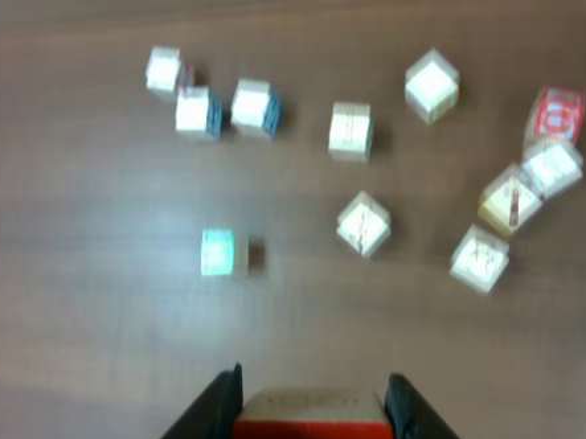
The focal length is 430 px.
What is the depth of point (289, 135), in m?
0.392
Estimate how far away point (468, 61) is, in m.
0.364
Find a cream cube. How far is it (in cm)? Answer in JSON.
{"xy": [431, 81], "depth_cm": 33.6}
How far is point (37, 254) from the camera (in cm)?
43.9
